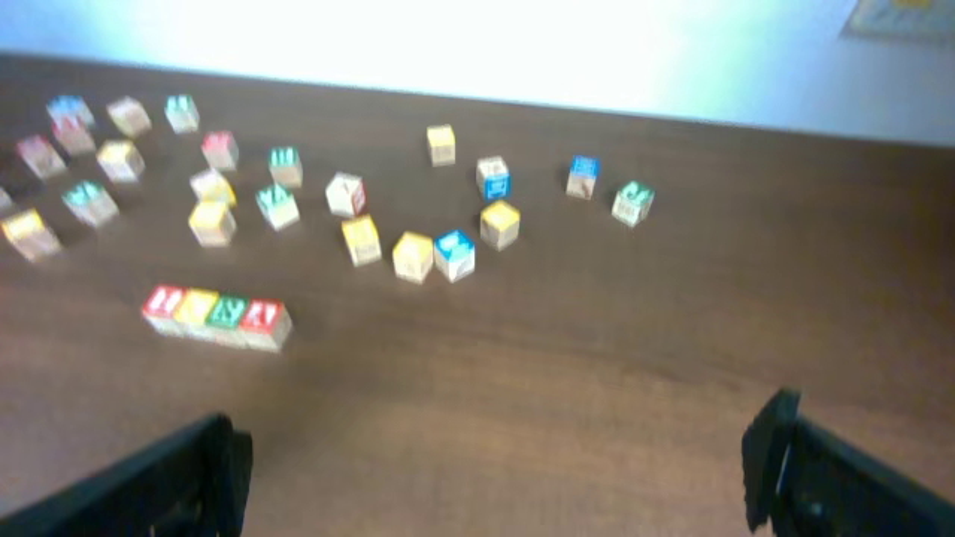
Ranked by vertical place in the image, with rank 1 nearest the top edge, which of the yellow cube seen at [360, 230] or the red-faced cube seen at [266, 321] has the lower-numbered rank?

the yellow cube

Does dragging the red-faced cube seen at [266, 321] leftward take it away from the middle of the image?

yes

